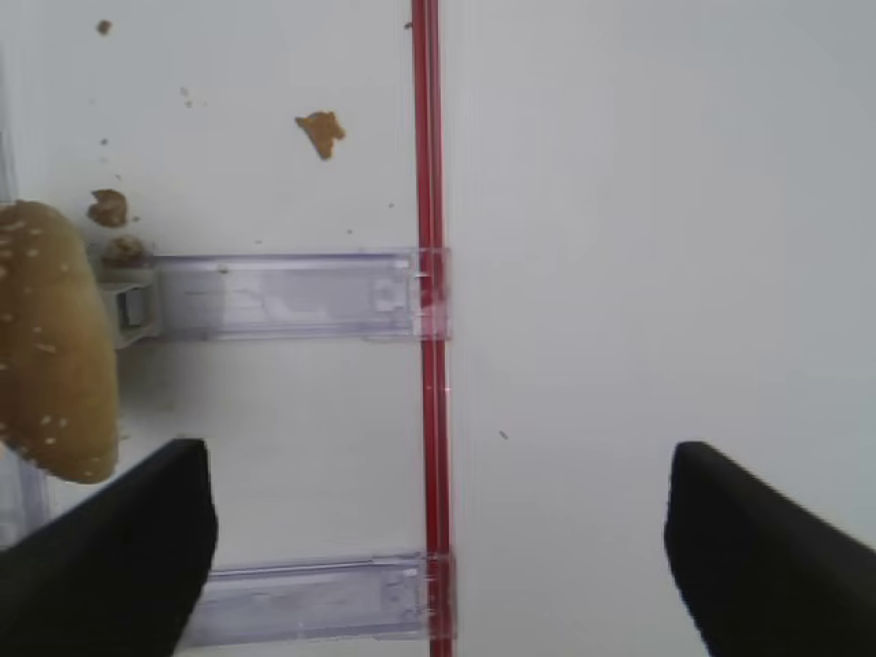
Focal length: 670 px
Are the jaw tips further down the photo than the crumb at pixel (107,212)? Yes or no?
Yes.
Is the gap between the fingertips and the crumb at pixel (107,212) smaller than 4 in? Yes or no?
No.
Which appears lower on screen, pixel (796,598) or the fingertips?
Pixel (796,598).
